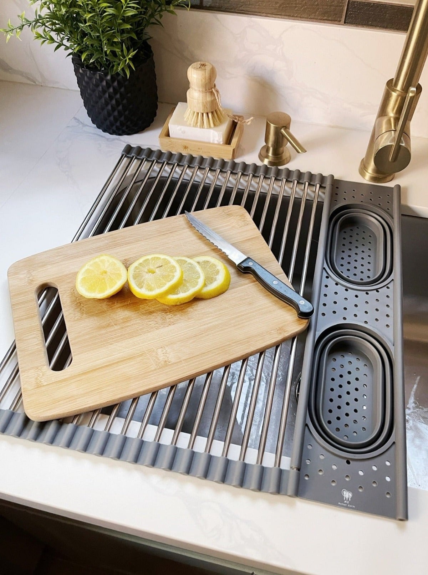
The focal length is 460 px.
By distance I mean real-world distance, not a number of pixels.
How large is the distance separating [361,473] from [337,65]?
0.79m

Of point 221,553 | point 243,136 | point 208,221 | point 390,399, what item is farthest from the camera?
point 243,136

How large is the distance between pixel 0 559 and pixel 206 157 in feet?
3.09

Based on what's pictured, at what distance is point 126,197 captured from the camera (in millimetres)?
910

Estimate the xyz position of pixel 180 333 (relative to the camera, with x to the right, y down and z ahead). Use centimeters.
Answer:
(-5, 7, 69)

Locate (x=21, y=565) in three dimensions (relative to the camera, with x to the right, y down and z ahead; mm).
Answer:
(-426, 616, 1028)

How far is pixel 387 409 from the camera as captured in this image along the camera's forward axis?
2.06ft

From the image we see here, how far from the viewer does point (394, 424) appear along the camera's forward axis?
2.01 ft

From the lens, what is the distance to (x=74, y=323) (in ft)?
2.29

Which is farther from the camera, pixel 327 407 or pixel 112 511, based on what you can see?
pixel 327 407

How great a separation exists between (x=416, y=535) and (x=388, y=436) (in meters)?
0.12

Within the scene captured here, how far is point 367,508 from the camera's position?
0.55 m

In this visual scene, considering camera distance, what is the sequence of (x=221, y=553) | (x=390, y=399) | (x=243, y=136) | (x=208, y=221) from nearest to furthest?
(x=221, y=553), (x=390, y=399), (x=208, y=221), (x=243, y=136)

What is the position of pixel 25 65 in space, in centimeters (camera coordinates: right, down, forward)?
(-47, -55, 115)

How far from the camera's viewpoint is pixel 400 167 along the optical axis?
2.80 feet

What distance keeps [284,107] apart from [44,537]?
3.36 ft

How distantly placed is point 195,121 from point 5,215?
0.42 metres

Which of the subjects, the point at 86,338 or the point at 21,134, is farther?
the point at 21,134

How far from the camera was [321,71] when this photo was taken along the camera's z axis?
0.97 m

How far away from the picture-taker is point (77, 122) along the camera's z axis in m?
1.08

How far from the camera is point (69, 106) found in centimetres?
113

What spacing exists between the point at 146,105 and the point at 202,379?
1.96 feet

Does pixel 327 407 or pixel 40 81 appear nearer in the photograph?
pixel 327 407
